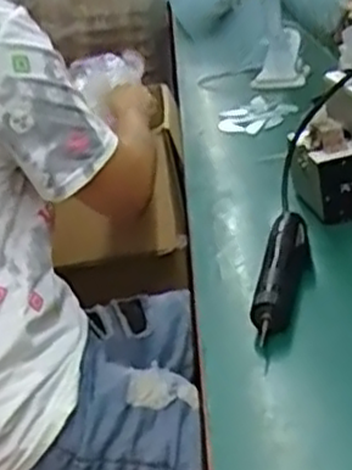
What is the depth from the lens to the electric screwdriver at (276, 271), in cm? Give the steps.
Edges: (296, 212), (262, 347)
Actual size across the view ≈ 14.1 cm
Size in pixels = √((296 − 262)² + (347 − 212)²) = 139 px
Focal length ≈ 790 px
Distance from the camera = focal length × actual size / size in pixels = 790 × 14.1 / 139 = 80.1 cm
